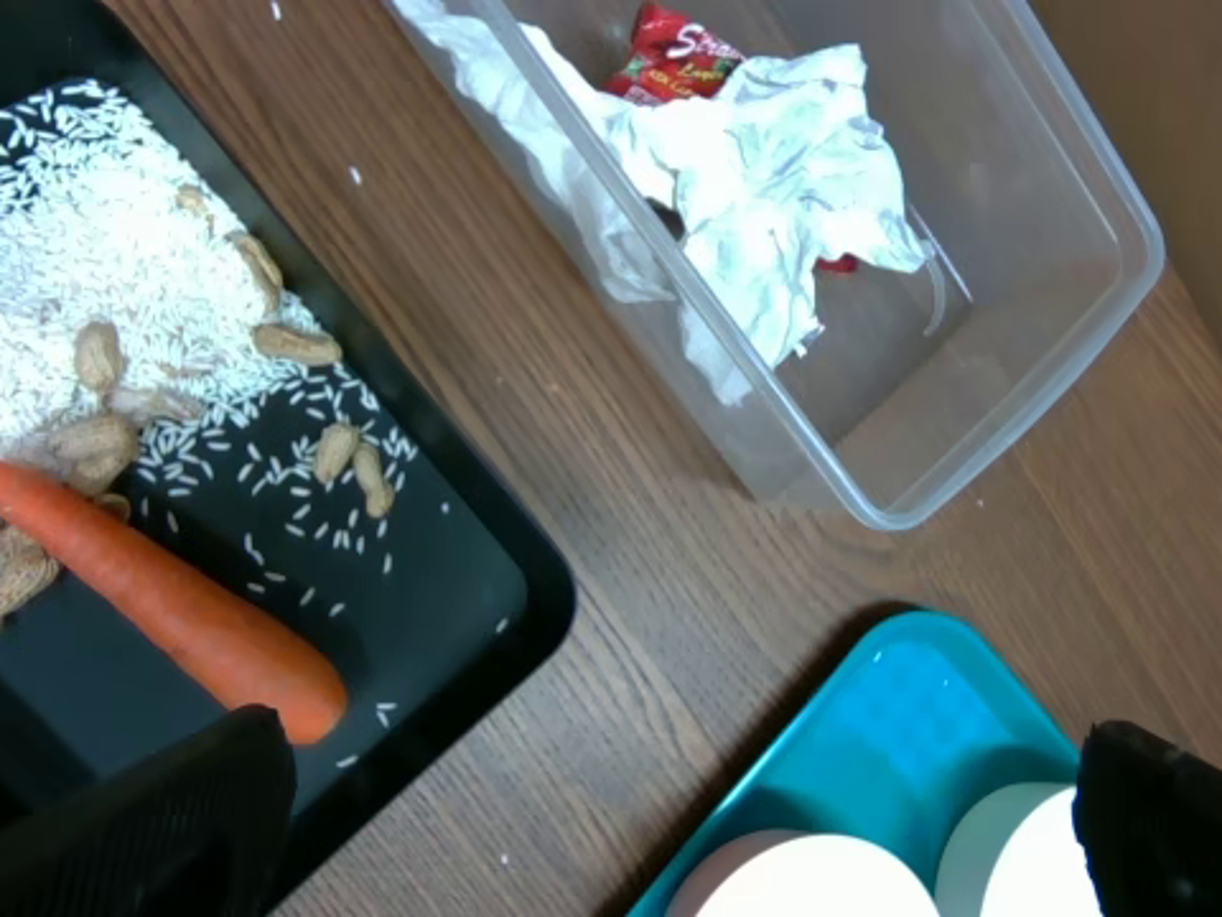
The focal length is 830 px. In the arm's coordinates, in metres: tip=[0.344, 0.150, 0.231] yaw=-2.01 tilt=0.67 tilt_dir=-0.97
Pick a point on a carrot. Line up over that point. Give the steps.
Carrot: at (240, 653)
Going straight down, the gripper lands at: (451, 613)
Gap right in the picture ≈ -0.068 m
Gap up in the picture ≈ -0.010 m
Picture right, in the arm's axes = (cos(yaw), sin(yaw)) = (cos(-2.01), sin(-2.01)) = (-0.425, -0.905)
Picture up, in the arm's axes = (-sin(yaw), cos(yaw)) = (0.905, -0.425)
Move = gap right · picture right + gap up · picture up = -0.068 · (-0.425, -0.905) + (-0.010) · (0.905, -0.425) = (0.020, 0.066) m
Goal = tip + move = (0.344, 0.150) + (0.020, 0.066) = (0.364, 0.216) m
Distance to move = √(0.020² + 0.066²) = 0.069 m
Lined up before moving (within 0.02 m)? 0.069 ≥ 0.02, so no
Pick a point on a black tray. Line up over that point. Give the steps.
Black tray: at (14, 714)
Going straight down, the gripper lands at: (451, 613)
Gap right in the picture ≈ -0.136 m
Gap up in the picture ≈ -0.031 m
Picture right, in the arm's axes = (cos(yaw), sin(yaw)) = (cos(-2.01), sin(-2.01)) = (-0.425, -0.905)
Picture up, in the arm's axes = (-sin(yaw), cos(yaw)) = (0.905, -0.425)
Move = gap right · picture right + gap up · picture up = -0.136 · (-0.425, -0.905) + (-0.031) · (0.905, -0.425) = (0.030, 0.136) m
Goal = tip + move = (0.344, 0.150) + (0.030, 0.136) = (0.374, 0.286) m
Distance to move = √(0.030² + 0.136²) = 0.139 m
Lined up before moving (within 0.02 m)? 0.139 ≥ 0.02, so no
